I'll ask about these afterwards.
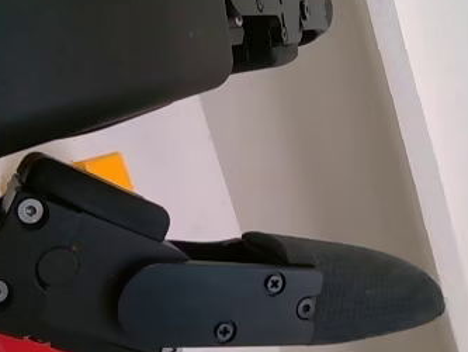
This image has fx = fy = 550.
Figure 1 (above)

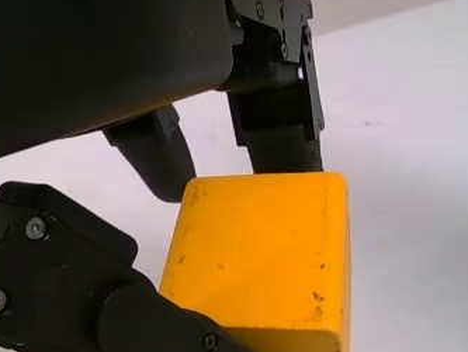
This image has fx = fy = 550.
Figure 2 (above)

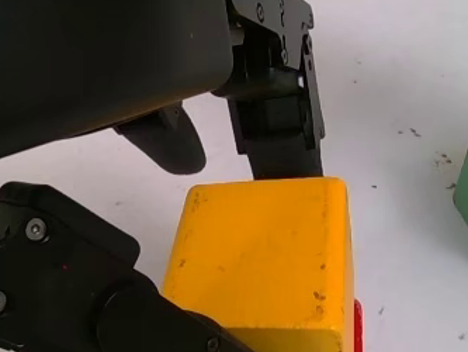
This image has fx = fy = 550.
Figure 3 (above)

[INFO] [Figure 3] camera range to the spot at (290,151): 16.0 cm.
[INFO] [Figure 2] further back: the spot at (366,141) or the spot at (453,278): The spot at (366,141).
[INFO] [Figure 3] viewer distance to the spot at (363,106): 32.7 cm.
